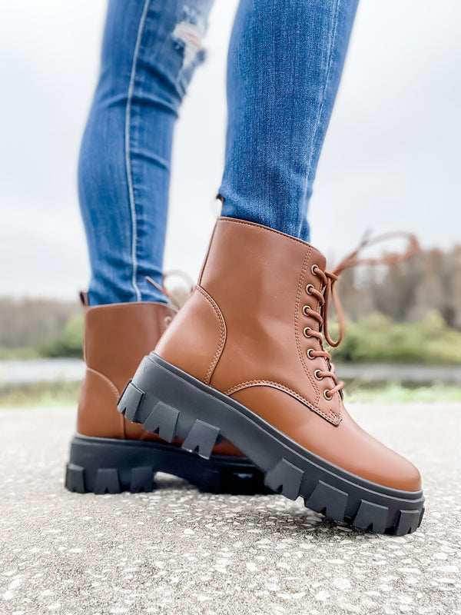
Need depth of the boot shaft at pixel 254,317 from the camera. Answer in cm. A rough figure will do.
About 67 cm
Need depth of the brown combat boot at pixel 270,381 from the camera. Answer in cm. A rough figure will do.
About 66 cm
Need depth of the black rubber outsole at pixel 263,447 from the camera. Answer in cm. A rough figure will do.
About 65 cm
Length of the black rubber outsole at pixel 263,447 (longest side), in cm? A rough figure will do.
About 27 cm
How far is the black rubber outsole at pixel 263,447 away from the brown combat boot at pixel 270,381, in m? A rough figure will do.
About 0.06 m
